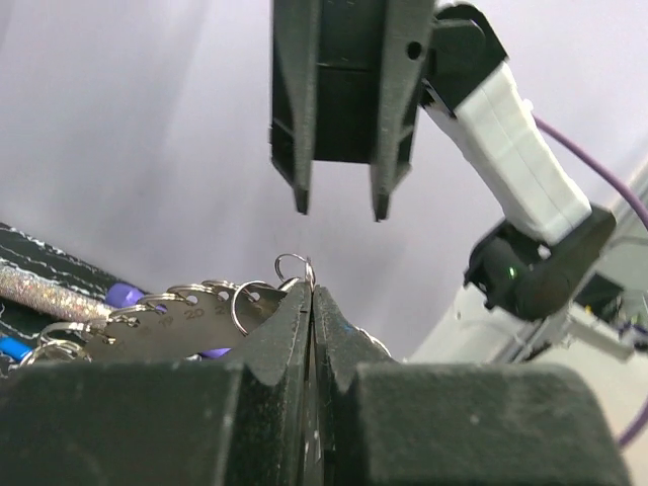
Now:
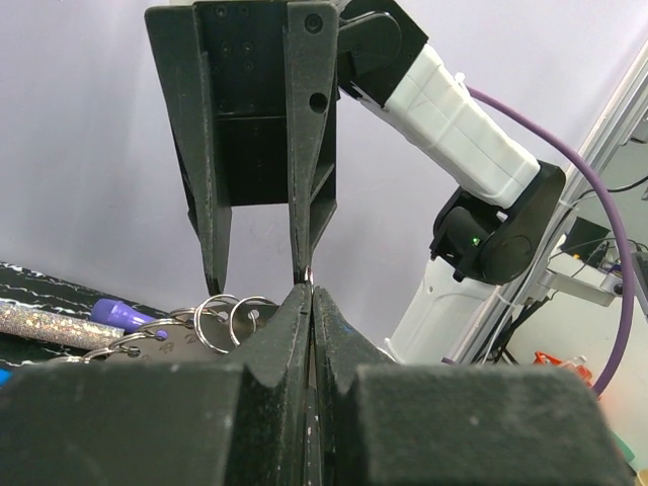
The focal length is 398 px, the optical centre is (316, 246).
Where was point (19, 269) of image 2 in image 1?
[41, 244]
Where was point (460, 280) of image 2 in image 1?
[490, 310]
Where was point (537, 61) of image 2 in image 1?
[580, 106]
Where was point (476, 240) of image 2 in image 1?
[513, 272]
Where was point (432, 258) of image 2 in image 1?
[464, 285]
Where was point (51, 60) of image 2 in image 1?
[107, 47]
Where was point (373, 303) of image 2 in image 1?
[385, 326]
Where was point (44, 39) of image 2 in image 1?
[103, 27]
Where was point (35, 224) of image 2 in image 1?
[64, 202]
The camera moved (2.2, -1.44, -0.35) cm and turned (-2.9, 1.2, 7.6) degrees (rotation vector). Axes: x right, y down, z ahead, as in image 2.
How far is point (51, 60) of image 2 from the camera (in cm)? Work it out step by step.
Match in image 1: (107, 47)
Lens distortion: small
Without the rotation = (107, 47) rotated by (2.9, -1.2, -7.6) degrees = (64, 50)
Disparity in x = 64 - 51 = 13 px
Pixels from centre = 64 - 316 = -252 px
Depth = (focal length × move right - pixels from centre × move ahead) / disparity = (398 × 2.2 - (-252) × (-0.35)) / 13 = (875.6 - 88.2) / 13 = 787.4 / 13 = 60.6 cm
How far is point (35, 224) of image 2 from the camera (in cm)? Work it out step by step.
Match in image 1: (64, 202)
Lens distortion: small
Without the rotation = (64, 202) rotated by (2.9, -1.2, -7.6) degrees = (46, 216)
Disparity in x = 46 - 35 = 11 px
Pixels from centre = 46 - 316 = -270 px
Depth = (focal length × move right - pixels from centre × move ahead) / disparity = (398 × 2.2 - (-270) × (-0.35)) / 11 = (875.6 - 94.5) / 11 = 781.1 / 11 = 71.0 cm
